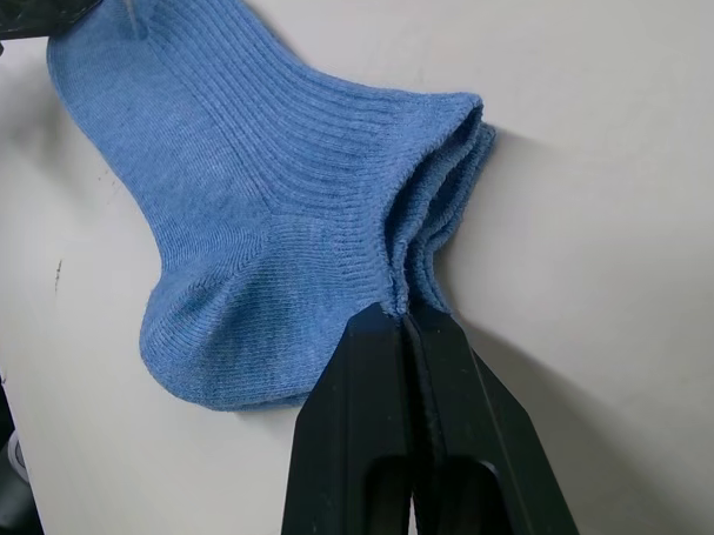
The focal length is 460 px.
Give me the range from the camera to the surface at 235,212. A rough figure will do.
5 inches

Tell me by how much the surface at 31,161 is farther from the camera than the surface at 197,140. A rough figure will do.
3 inches

Roughly how much farther back than the surface at 664,530 is the surface at 458,78? A rough figure will do.
2 inches

i need the depth for the surface at 621,308
A rough figure will do.
4 inches

I need to know if the surface at 167,131 is closer than 4 inches to the camera. True or false?
False

